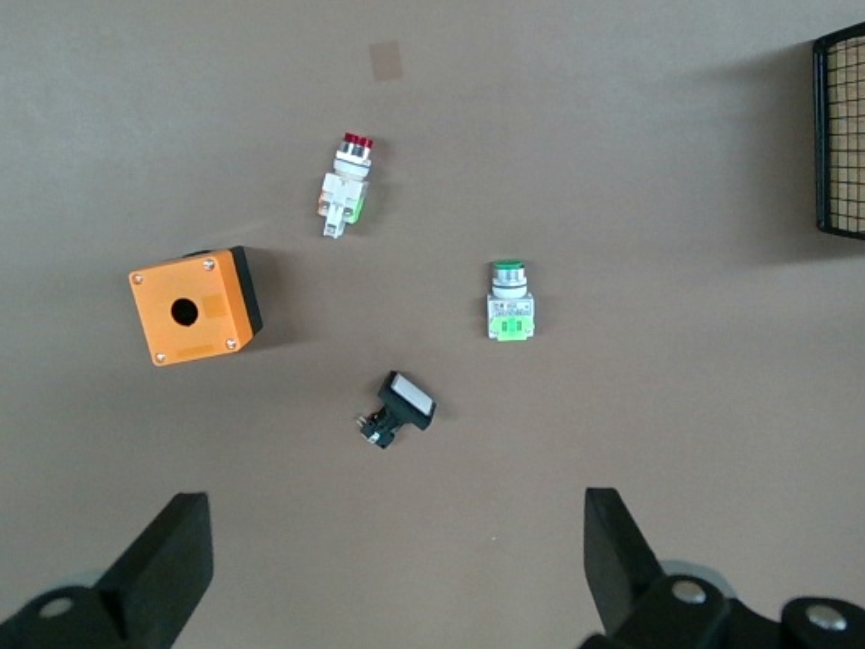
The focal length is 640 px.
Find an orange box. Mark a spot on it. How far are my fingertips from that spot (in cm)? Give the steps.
Where the fingertips would meet: at (401, 504), depth ≈ 16.4 cm
Orange box: at (195, 299), depth ≈ 48.3 cm
Forward = object depth − fingertip depth = 48.3 − 16.4 = 31.9 cm
Right of the fingertips ≈ -17.8 cm
Down from the fingertips ≈ -3.6 cm
Total distance = √(forward² + right² + down²) = √(31.9² + (-17.8)² + (-3.6)²) = 36.7 cm
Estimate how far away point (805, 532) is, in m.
0.582
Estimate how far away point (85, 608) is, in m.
0.103
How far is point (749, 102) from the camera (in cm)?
51.6
